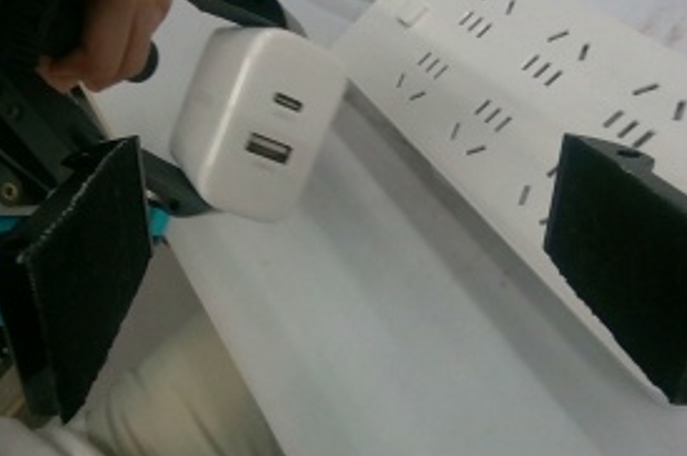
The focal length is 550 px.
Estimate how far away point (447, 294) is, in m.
0.23
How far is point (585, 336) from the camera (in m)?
0.19
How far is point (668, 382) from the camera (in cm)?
8.0
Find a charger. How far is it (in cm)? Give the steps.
Location: (259, 129)
Edge pixels: (216, 208), (290, 33)
Apparent size = √((290 − 216)² + (208 − 33)²) = 190 px
True size ≈ 4.8 cm
Distance = focal length × true size ÷ apparent size = 550 × 4.8 ÷ 190 = 13.9 cm
